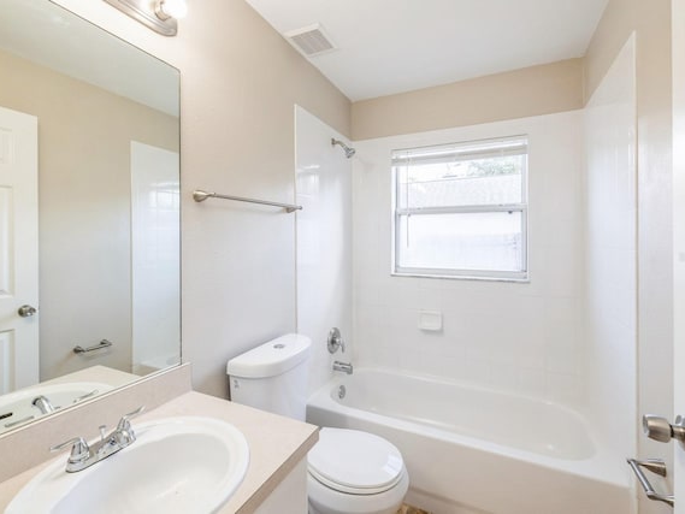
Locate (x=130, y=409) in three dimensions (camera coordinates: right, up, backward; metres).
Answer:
(-0.64, -0.46, -1.00)

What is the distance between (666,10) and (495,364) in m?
1.86

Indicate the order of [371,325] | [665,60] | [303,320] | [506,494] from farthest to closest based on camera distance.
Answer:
1. [371,325]
2. [303,320]
3. [506,494]
4. [665,60]

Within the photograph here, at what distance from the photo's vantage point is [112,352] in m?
1.01

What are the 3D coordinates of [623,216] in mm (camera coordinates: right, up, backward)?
(1142, 167, -1365)

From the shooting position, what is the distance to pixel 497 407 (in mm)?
2132

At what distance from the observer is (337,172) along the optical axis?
232cm

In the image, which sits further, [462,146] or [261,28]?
[462,146]

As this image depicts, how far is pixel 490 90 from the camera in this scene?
7.07ft

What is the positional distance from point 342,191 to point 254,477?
192 centimetres

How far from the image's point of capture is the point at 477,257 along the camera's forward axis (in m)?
2.29

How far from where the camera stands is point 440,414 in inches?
89.2

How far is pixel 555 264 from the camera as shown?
2.03 metres

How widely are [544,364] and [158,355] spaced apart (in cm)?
212

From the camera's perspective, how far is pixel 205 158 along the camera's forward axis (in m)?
1.29

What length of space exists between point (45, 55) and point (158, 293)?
0.72 m

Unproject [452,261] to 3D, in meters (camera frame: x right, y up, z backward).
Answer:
(0.77, -0.03, -2.35)

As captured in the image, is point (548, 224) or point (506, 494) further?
point (548, 224)

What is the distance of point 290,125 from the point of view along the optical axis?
181 centimetres

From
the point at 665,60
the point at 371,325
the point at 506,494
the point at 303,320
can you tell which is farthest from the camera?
the point at 371,325

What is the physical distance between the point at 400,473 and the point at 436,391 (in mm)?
1053

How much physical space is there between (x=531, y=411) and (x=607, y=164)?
147 centimetres

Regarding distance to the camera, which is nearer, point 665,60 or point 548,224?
point 665,60
